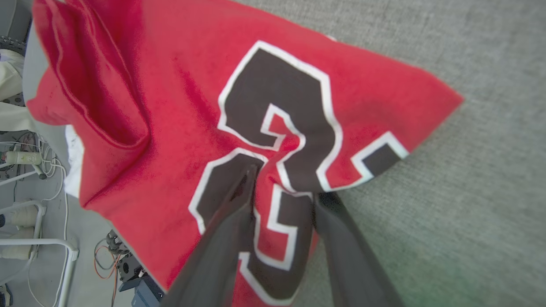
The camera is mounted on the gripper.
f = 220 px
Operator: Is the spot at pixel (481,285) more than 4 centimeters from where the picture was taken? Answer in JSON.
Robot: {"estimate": true}
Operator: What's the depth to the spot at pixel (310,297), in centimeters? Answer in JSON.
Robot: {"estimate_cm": 9.7}
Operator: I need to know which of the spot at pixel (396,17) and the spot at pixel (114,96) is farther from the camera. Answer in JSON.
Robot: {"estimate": "spot at pixel (114,96)"}
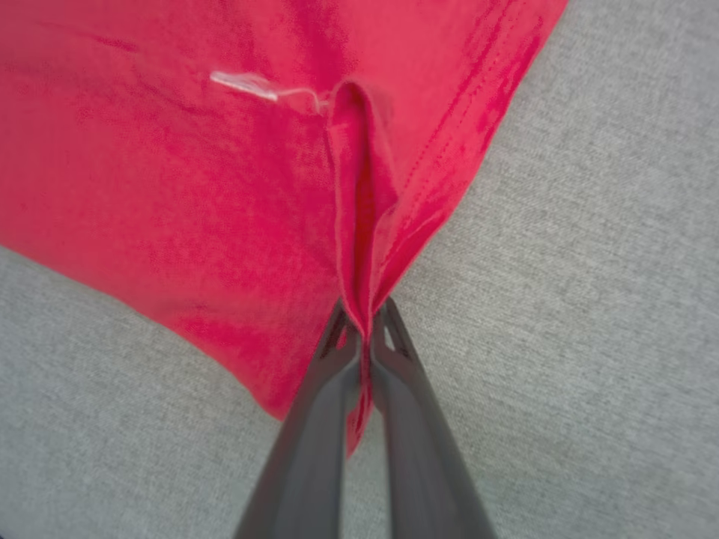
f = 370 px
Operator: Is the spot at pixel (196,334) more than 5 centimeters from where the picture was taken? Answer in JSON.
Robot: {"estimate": true}
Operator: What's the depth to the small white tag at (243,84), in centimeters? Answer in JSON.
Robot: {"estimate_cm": 12.1}
